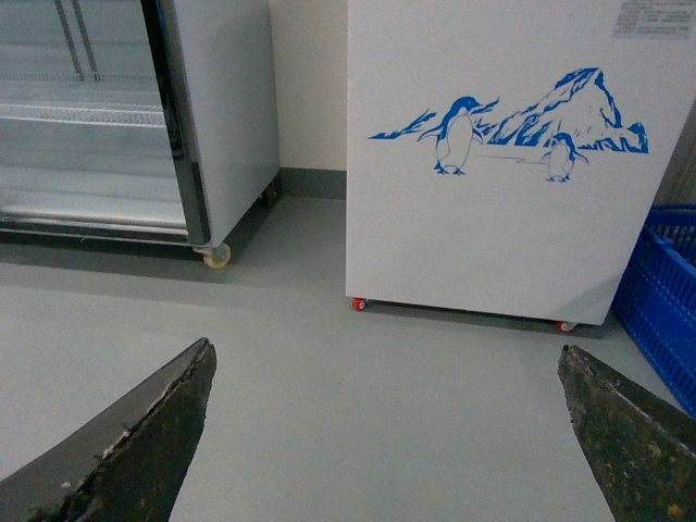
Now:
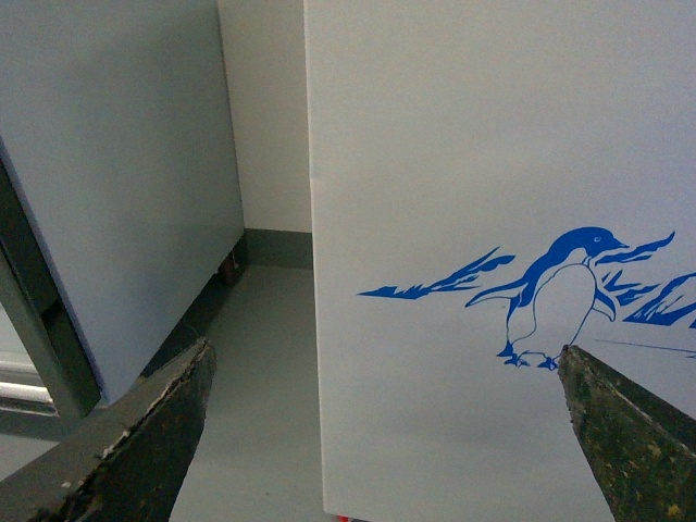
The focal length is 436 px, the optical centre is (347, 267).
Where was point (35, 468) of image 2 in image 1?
on the gripper
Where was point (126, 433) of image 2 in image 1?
on the gripper
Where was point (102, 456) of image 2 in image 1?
on the gripper
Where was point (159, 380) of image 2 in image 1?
on the gripper
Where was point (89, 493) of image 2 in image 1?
on the gripper
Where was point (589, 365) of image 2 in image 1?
on the gripper
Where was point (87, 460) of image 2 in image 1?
on the gripper
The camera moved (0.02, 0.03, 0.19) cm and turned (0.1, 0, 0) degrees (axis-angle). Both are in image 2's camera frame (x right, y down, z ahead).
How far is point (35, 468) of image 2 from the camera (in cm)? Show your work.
In image 1: it moves with the camera, so can't triangulate
Depth ≈ 6.1 cm
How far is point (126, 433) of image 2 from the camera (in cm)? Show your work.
In image 1: it moves with the camera, so can't triangulate
Depth ≈ 6.8 cm
